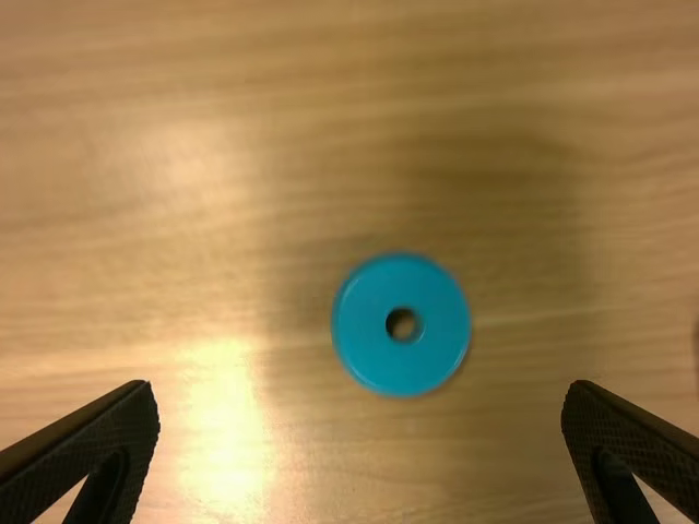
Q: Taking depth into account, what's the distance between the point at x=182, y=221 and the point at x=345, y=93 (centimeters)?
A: 9.9 cm
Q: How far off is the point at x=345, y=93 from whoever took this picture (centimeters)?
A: 20.8 cm
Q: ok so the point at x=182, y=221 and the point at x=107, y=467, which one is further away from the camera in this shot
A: The point at x=182, y=221
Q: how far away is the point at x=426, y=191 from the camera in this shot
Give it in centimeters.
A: 20.8 cm
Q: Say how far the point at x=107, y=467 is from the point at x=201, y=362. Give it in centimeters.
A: 13.5 cm
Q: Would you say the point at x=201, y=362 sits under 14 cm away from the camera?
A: Nope
